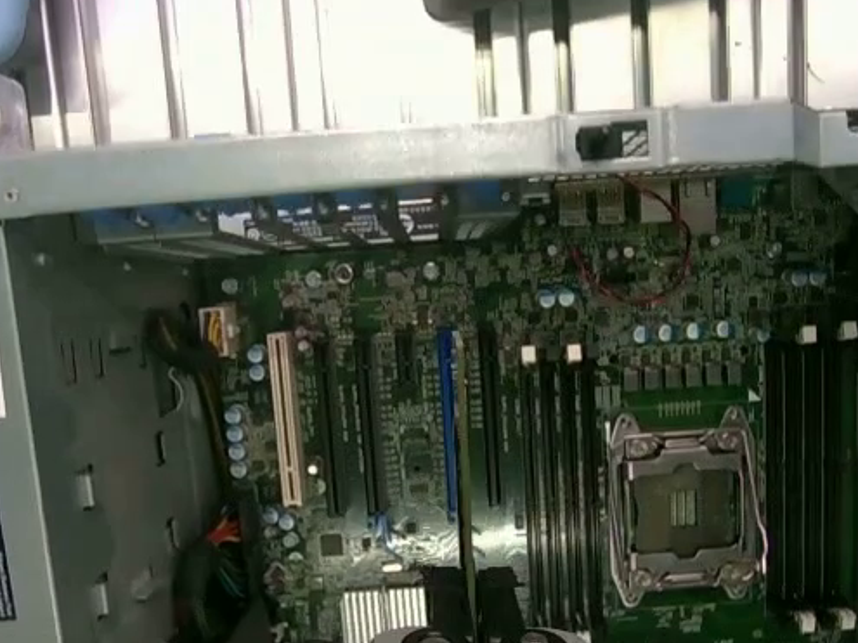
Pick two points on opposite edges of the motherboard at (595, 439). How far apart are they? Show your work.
Real span ≈ 32.0 cm
Opposite edges: (225, 442), (852, 437)
Span in pixels = sqrt((852 - 225)^2 + (442 - 437)^2) = 627 px
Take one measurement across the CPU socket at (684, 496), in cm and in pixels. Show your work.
Real span ≈ 8.3 cm
Opposite edges: (680, 432), (690, 586)
Span in pixels = sqrt((690 - 680)^2 + (586 - 432)^2) = 154 px
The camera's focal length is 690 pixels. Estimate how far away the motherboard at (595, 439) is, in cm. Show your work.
Distance from the camera = focal length * real span / span in pixels = 690 * 32.0 / 627 = 35.2 cm
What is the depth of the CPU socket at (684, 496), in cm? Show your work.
Distance from the camera = focal length * real span / span in pixels = 690 * 8.3 / 154 = 37.2 cm
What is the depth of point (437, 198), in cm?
22.6
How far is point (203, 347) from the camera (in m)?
0.301
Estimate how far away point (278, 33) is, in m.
0.342
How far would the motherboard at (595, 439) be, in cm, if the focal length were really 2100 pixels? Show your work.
Distance from the camera = focal length * real span / span in pixels = 2100 * 32.0 / 627 = 107.2 cm
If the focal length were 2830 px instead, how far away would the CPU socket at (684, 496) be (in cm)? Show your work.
Distance from the camera = focal length * real span / span in pixels = 2830 * 8.3 / 154 = 152.5 cm
